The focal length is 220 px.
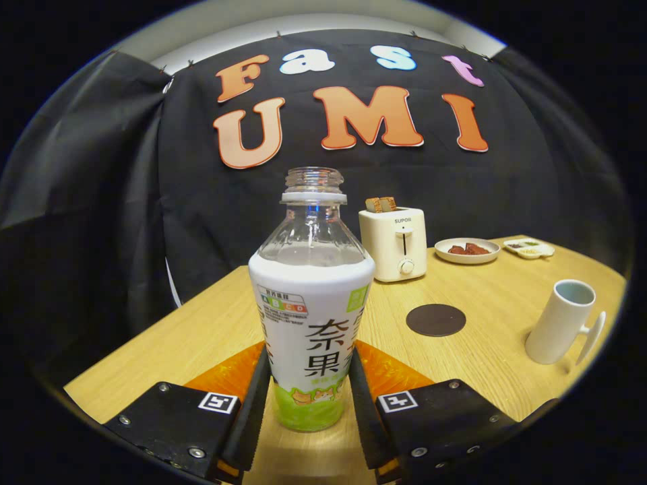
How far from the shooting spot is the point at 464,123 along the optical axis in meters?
0.586

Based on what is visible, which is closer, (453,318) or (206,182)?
(453,318)

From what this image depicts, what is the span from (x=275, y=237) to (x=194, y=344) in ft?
0.989

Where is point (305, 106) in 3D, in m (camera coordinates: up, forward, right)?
(0.541, 0.625, -0.053)

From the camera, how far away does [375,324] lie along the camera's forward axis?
0.283 m

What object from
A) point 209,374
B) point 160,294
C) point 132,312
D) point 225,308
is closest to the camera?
point 209,374

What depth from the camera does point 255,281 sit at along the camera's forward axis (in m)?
0.088

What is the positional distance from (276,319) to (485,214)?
33.82 inches

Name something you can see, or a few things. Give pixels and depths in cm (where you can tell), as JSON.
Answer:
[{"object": "white handled cup", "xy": [561, 324]}, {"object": "cream toaster", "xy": [394, 242], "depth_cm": 39.4}, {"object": "light wooden table", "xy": [500, 350]}]

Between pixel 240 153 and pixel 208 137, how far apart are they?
180mm

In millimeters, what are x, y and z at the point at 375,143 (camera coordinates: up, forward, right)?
(365, 632, 171)

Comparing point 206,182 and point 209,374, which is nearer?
point 209,374

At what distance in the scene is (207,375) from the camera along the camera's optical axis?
0.083 metres

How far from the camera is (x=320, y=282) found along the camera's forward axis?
7.9 centimetres

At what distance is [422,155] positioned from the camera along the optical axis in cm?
63.0

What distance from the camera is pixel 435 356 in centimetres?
19.3

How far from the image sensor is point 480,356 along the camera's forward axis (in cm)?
16.8
